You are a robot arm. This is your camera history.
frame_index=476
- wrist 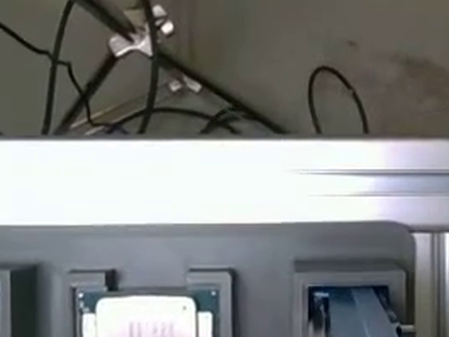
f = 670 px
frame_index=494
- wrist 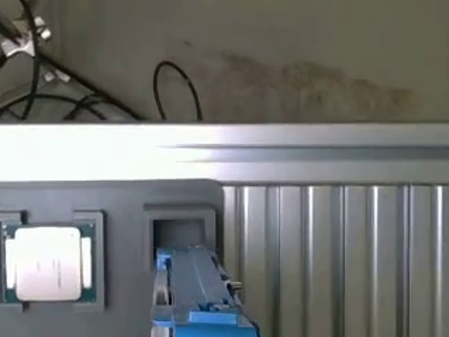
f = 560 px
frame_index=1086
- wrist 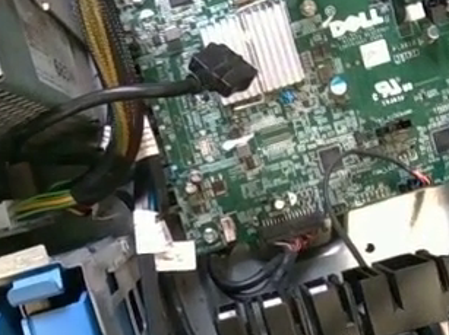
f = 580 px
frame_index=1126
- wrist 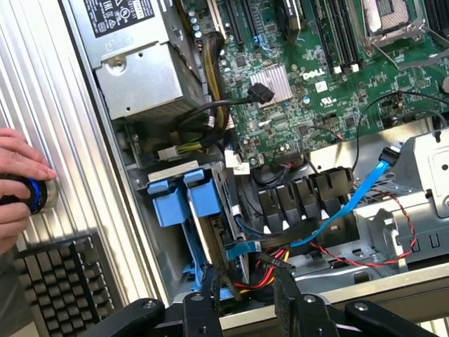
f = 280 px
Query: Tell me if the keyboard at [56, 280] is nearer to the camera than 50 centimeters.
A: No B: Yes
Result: B
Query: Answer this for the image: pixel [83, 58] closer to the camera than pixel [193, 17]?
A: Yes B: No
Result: A
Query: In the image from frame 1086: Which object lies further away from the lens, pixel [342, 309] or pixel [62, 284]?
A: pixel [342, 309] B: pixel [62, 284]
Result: A
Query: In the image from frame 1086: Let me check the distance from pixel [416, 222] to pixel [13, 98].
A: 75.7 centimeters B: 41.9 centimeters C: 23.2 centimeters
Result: C
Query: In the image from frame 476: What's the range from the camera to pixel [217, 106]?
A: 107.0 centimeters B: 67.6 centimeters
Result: A
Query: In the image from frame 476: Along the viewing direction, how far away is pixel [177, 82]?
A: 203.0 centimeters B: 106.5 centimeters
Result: B
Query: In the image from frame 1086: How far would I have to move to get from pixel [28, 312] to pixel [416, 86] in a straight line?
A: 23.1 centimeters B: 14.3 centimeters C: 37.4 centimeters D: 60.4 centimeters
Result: A
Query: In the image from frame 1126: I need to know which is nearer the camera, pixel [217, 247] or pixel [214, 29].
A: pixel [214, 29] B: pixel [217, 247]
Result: B
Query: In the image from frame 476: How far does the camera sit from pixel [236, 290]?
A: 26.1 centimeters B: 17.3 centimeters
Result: A
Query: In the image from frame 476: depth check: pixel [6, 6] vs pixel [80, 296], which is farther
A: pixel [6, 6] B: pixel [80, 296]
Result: A
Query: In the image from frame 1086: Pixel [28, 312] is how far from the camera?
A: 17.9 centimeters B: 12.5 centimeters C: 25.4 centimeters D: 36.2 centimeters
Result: A
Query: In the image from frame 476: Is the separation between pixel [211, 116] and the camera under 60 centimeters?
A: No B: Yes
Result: A
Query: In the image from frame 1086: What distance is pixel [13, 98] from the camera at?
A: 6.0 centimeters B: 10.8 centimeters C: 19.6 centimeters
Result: C
